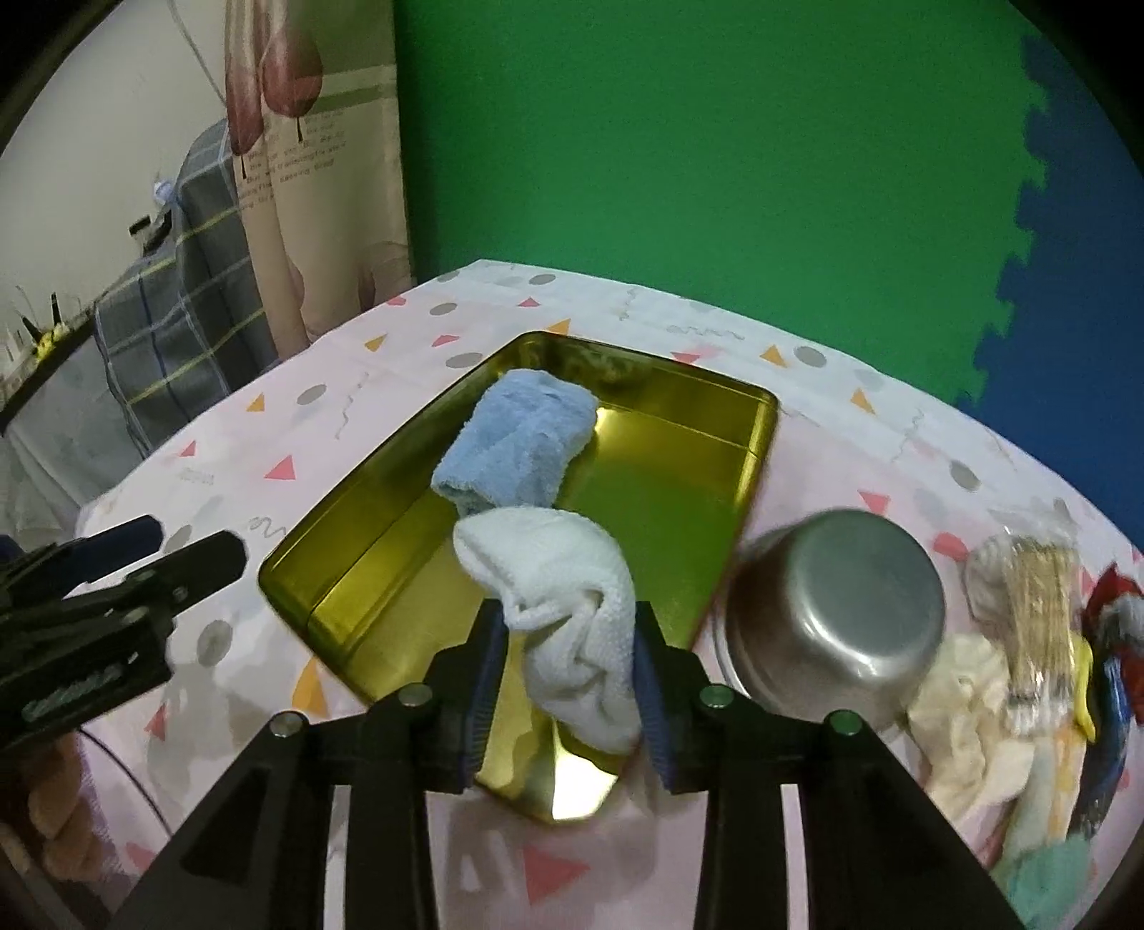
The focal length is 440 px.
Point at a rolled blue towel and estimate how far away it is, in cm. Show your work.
Position in the image: (518, 447)
Edge pixels: (467, 420), (563, 476)
Size in the image = sqrt((563 - 467)^2 + (476 - 420)^2) = 111 px
Real size ≈ 6.2 cm
Distance = focal length * real size / size in the image = 440 * 6.2 / 111 = 24.6 cm
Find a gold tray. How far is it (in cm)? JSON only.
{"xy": [757, 458], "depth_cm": 19.7}
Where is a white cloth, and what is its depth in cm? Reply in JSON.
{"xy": [572, 615], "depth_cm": 11.1}
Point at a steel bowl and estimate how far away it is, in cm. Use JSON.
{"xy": [836, 601], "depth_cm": 14.8}
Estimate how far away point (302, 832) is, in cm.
4.6
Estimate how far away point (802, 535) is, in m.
0.173
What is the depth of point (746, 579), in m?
0.189
